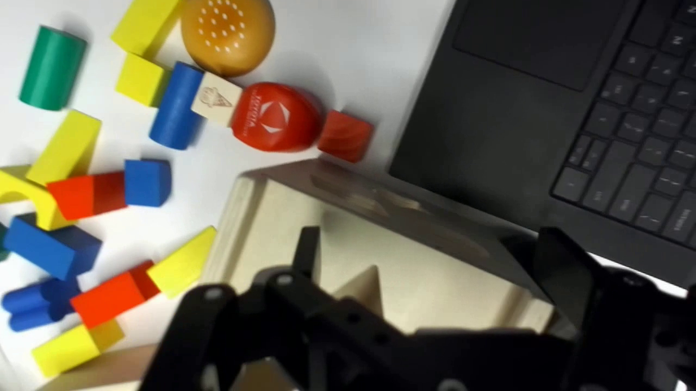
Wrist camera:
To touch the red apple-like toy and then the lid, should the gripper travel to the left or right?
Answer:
right
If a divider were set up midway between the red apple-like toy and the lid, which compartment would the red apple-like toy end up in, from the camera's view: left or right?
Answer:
left
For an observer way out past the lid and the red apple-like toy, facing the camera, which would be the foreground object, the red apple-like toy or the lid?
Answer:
the red apple-like toy
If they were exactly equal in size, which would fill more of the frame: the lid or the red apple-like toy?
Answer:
the lid
